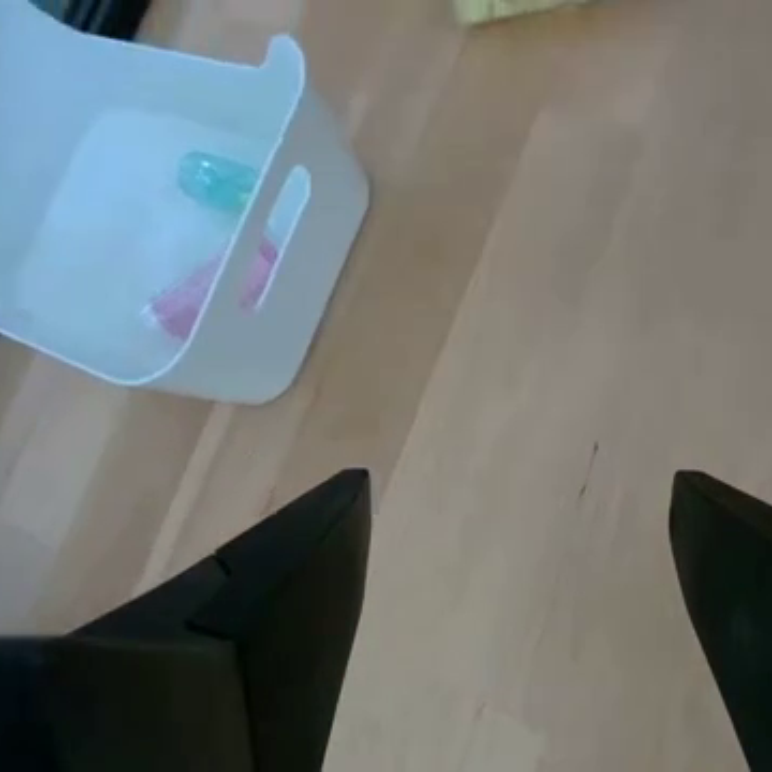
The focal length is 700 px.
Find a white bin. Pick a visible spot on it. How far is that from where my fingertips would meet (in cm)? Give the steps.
Where the fingertips would meet: pixel (519, 514), depth: about 11.0 cm
White bin: pixel (54, 232), depth: about 35.3 cm
Ahead = object depth - fingertip depth = 35.3 - 11.0 = 24.3 cm
Right of the fingertips: about -21.5 cm
Down from the fingertips: about -10.1 cm
Straight-line distance = sqrt(ahead^2 + right^2 + down^2) = sqrt(24.3^2 + (-21.5)^2 + (-10.1)^2) = 34.0 cm
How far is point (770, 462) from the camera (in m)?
0.25
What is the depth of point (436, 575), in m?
0.28
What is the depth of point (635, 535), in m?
0.26
